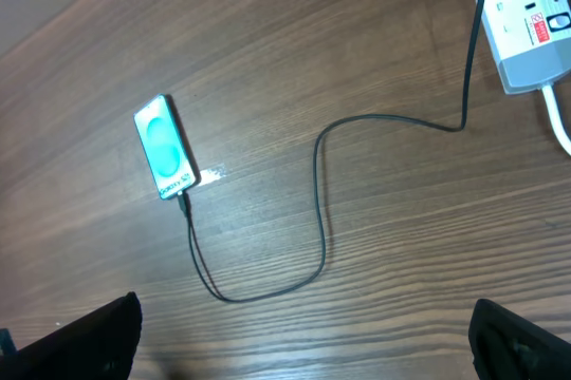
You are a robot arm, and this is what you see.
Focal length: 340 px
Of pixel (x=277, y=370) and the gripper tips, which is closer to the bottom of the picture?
pixel (x=277, y=370)
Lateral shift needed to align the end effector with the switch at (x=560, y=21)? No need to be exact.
23 cm to the right
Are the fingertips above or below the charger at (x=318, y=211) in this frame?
below
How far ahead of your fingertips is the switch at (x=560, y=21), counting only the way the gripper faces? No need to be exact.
27 cm
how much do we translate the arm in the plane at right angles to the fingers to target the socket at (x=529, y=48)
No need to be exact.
20 cm to the right and 6 cm up
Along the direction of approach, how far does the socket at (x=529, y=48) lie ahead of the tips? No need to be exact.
27 cm
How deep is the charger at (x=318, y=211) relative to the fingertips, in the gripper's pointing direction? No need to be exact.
29 cm
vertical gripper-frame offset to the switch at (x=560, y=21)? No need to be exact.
8 cm up
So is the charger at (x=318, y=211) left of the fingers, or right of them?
right
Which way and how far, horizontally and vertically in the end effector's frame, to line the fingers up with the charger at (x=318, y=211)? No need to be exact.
1 cm to the right and 12 cm down
